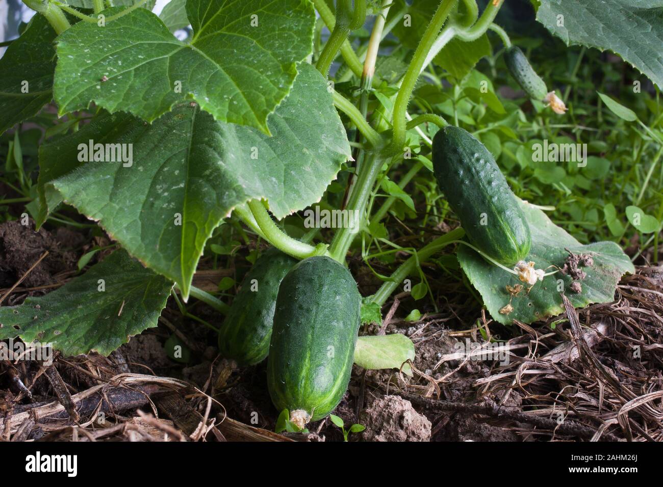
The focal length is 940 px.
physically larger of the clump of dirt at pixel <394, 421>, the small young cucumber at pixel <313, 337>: The small young cucumber.
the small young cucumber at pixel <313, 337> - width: 4 cm.
